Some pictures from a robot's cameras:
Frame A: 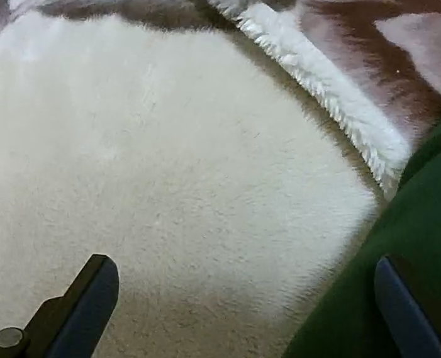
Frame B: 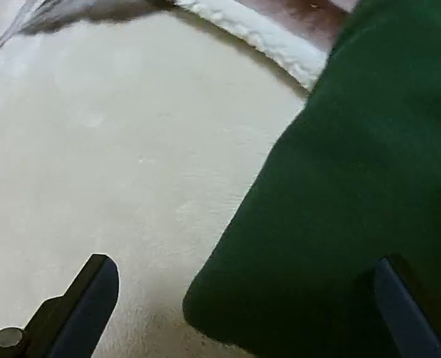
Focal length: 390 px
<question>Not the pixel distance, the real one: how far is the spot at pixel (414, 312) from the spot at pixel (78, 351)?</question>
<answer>The straight-line distance between the spot at pixel (414, 312) and the spot at pixel (78, 351) is 0.088 meters.</answer>
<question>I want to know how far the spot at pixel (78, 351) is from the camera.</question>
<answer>The spot at pixel (78, 351) lies at roughly 0.091 meters from the camera.</answer>
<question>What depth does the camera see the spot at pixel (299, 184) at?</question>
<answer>Looking through the camera, the spot at pixel (299, 184) is about 0.150 meters away.</answer>
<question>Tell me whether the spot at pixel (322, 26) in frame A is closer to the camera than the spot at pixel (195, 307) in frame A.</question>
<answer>no</answer>
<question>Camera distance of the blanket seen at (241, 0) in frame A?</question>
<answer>The range from the camera to the blanket seen at (241, 0) in frame A is 0.215 meters.</answer>
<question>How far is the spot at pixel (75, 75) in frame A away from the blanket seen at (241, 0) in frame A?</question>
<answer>The segment joining the spot at pixel (75, 75) in frame A and the blanket seen at (241, 0) in frame A has a length of 0.116 meters.</answer>
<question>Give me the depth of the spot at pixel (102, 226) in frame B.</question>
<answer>The spot at pixel (102, 226) in frame B is at a depth of 0.234 meters.</answer>
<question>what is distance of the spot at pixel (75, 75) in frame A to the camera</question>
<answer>The spot at pixel (75, 75) in frame A appears at a camera distance of 0.230 meters.</answer>
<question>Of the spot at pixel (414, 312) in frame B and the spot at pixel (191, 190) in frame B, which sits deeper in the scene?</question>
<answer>Of the pair the spot at pixel (414, 312) in frame B and the spot at pixel (191, 190) in frame B, the one farther out is the spot at pixel (191, 190) in frame B.</answer>
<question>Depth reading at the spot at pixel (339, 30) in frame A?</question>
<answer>The spot at pixel (339, 30) in frame A has a depth from the camera of 0.222 meters.</answer>
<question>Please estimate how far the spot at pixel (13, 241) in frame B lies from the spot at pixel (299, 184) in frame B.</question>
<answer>The real-world distance between the spot at pixel (13, 241) in frame B and the spot at pixel (299, 184) in frame B is approximately 0.208 meters.</answer>
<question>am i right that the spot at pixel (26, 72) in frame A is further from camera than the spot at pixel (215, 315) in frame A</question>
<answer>yes</answer>
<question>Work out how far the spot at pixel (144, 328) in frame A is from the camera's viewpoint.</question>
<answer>The estimated depth of the spot at pixel (144, 328) in frame A from the camera is 0.175 meters.</answer>
